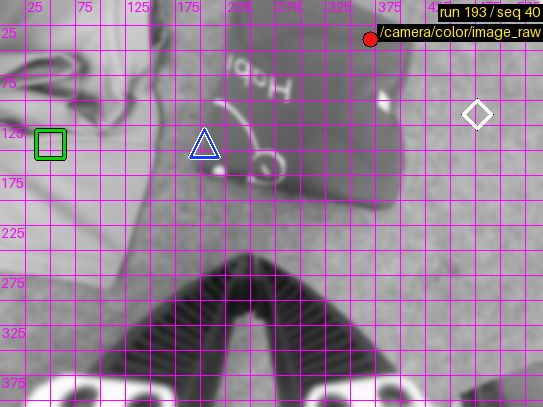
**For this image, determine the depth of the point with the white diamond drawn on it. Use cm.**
about 36.9 centimeters

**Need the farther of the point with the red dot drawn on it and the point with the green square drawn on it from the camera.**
the point with the red dot drawn on it

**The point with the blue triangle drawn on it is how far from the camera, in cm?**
about 27.0 centimeters

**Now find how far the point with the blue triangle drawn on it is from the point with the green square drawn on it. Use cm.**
about 10.1 centimeters

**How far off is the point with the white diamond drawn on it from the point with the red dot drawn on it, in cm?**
about 13.7 centimeters

